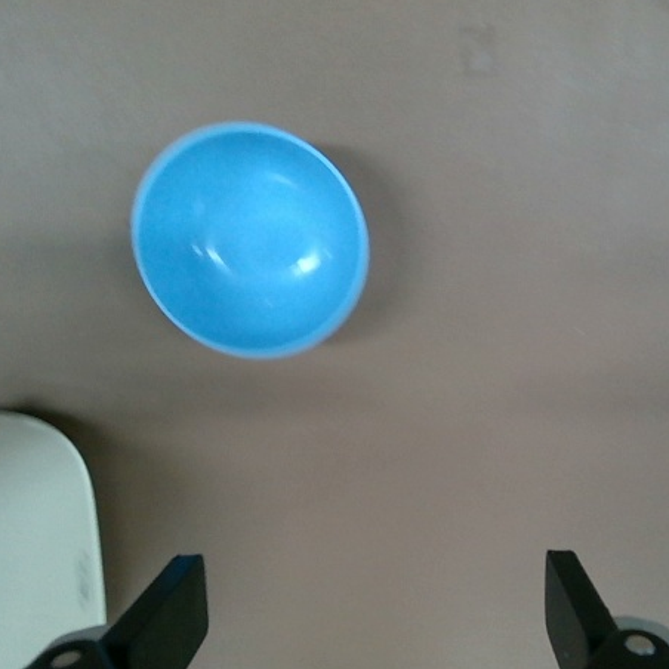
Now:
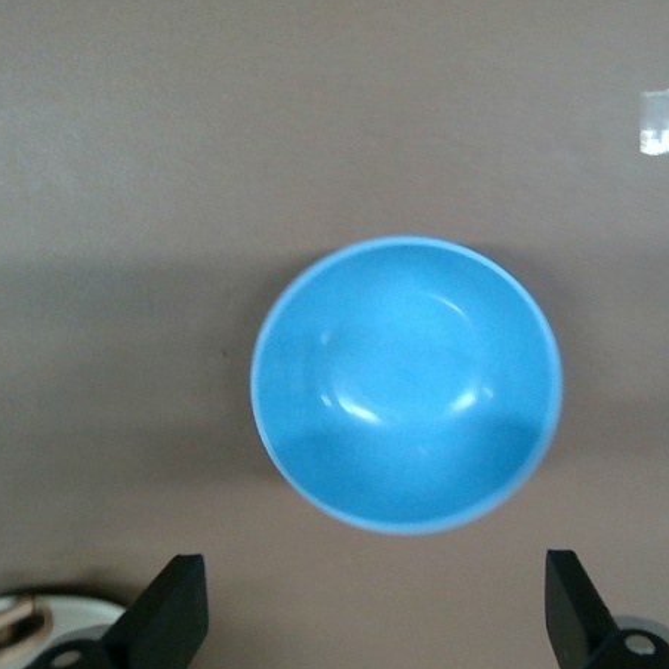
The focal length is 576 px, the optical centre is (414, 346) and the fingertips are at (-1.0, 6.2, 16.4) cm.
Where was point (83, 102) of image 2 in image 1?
[6, 10]
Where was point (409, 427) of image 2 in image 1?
[260, 281]
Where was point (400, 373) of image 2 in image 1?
[254, 238]
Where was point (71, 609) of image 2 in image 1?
[9, 422]
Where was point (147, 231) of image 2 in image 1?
[59, 118]
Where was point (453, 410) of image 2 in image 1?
[292, 271]
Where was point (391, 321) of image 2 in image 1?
[248, 197]
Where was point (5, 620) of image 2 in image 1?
out of view
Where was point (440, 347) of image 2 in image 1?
[286, 221]
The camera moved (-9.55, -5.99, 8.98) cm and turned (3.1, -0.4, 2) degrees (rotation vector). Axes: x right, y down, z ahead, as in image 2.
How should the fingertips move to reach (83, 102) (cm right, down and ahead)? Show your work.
In image 1: (6, 10)
Lens distortion: small
With the camera's turn undone = (6, 10) rotated by (-3.1, 0.4, -2) degrees = (13, 66)
Disparity in x = 13 - 83 = -70 px
Pixels from centre = 13 - 414 = -401 px
Depth = (focal length × move right - pixels from centre × move ahead) / disparity = (576 × (-9.55) - (-401) × 8.98) / (-70) = (-5500.8 - (-3600.98)) / (-70) = -1899.82 / (-70) = 27.1 cm
Right of the camera ≈ -15.8 cm
Down from the camera ≈ -11.6 cm
From the fingertips = (right, down, depth) - fingertips = (-15.8, -11.6, 27.1) - (-1.0, 6.2, 16.4) = (-14.8, -17.8, 10.7) cm
Would closing now pinch that exact spot? no
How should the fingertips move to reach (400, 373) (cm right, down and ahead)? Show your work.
In image 1: (254, 238)
Lens distortion: small
With the camera's turn undone = (254, 238) rotated by (-3.1, 0.4, -2) degrees = (257, 276)
Disparity in x = 257 - 400 = -143 px
Pixels from centre = 257 - 414 = -157 px
Depth = (focal length × move right - pixels from centre × move ahead) / disparity = (576 × (-9.55) - (-157) × 8.98) / (-143) = (-5500.8 - (-1409.86)) / (-143) = -4090.94 / (-143) = 28.6 cm
Right of the camera = (x - centre x) × depth / focal length = (400 - 414) × 28.6 / 576 = -0.7 cm
Down from the camera = (y - centre y) × depth / focal length = (373 - 346) × 28.6 / 576 = 1.3 cm
From the fingertips = (right, down, depth) - fingertips = (-0.7, 1.3, 28.6) - (-1.0, 6.2, 16.4) = (0.3, -4.9, 12.2) cm
Would closing now pinch that exact spot? no
